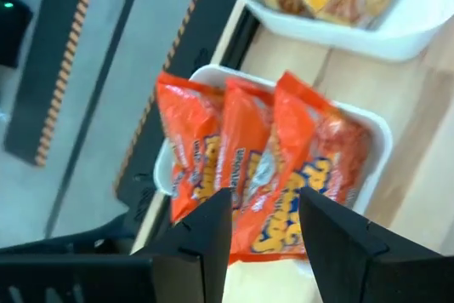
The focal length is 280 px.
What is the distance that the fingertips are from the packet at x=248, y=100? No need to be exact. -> Approx. 15cm.
